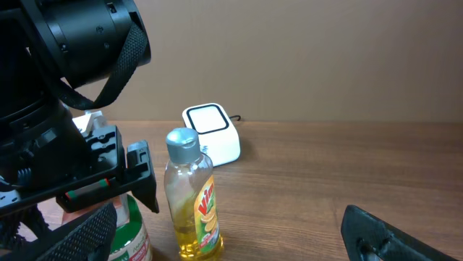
Distance from the claw tips to the bottle @ <189, 177> is estimated at 138mm.
